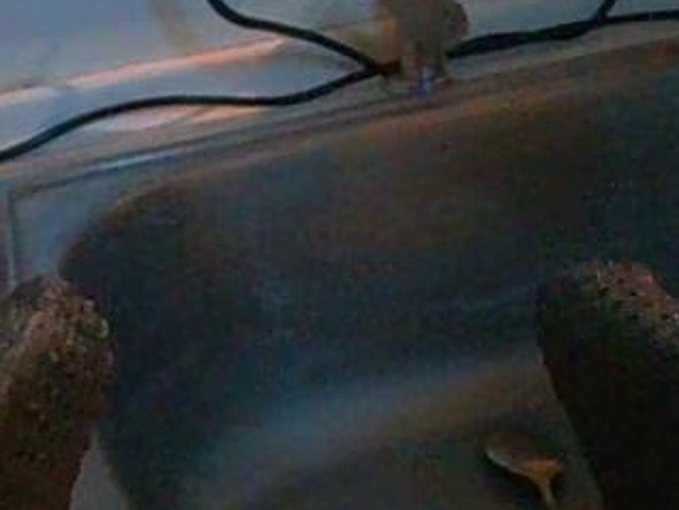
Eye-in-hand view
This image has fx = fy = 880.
camera to the point at <11, 1> longer than camera to the point at <611, 339>? Yes.
What's the depth of the small spoon at <517, 459> in this frame in centimeters? Approx. 44.4 cm.
Measure the point at <277, 341> to the small spoon at <517, 459>, straight line. Give it in centimeters. Approx. 13.5 cm.
Can you tell how far the point at <219, 46> is from the camera in centimeters? Approx. 50.6 cm.
Find the distance between the point at <277, 341> and the camera. Give it in centimeters. Approx. 45.8 cm.
